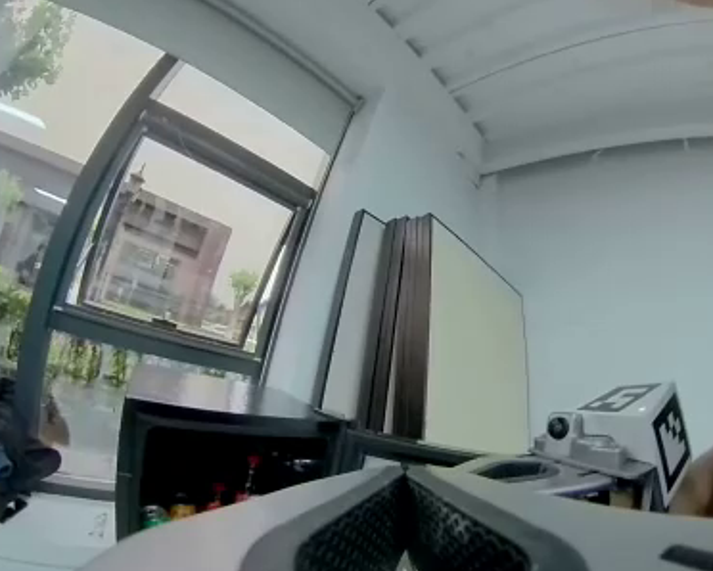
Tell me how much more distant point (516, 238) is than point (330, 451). 120 cm
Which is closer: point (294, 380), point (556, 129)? point (294, 380)
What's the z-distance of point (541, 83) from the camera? 133 cm
